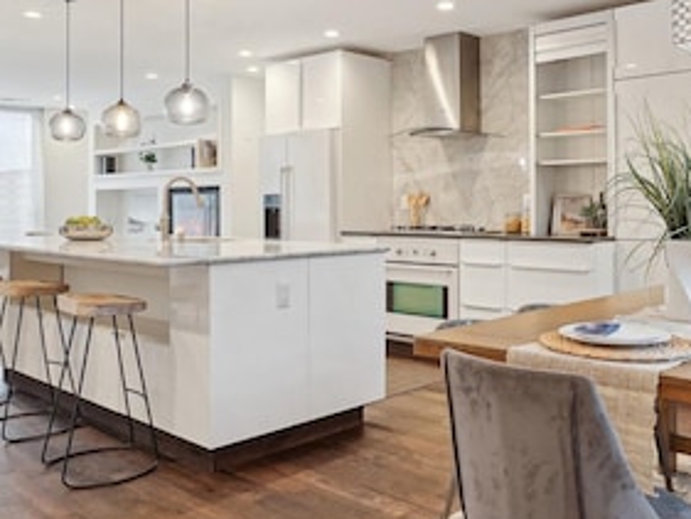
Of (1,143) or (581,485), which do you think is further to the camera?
(1,143)

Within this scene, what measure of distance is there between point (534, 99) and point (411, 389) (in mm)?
2206

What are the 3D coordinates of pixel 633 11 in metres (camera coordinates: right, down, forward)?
(1.82, -1.57, 4.39)

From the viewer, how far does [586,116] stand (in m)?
5.17

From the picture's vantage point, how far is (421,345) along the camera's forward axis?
2184mm

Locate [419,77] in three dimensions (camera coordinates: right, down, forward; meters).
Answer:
(0.64, -1.57, 6.13)

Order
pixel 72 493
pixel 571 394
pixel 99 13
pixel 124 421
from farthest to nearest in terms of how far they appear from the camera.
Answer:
pixel 99 13 > pixel 124 421 > pixel 72 493 > pixel 571 394

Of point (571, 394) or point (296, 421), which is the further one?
point (296, 421)

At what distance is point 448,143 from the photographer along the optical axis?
19.8 ft

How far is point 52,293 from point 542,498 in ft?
9.80

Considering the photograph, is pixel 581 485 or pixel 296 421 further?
pixel 296 421

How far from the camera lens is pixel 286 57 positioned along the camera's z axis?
21.0 ft

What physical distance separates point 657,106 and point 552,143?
104 centimetres

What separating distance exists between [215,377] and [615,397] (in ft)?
6.33

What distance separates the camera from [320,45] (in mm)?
5984

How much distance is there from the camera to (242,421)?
325cm

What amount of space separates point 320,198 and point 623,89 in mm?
2609

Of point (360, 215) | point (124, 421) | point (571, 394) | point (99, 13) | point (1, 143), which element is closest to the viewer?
point (571, 394)

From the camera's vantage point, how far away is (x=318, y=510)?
112 inches

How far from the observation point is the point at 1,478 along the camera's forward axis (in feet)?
10.7

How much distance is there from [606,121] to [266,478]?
3.28 meters

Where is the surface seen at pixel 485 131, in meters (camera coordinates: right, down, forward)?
(1.15, -1.05, 5.81)

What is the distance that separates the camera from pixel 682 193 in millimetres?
2128
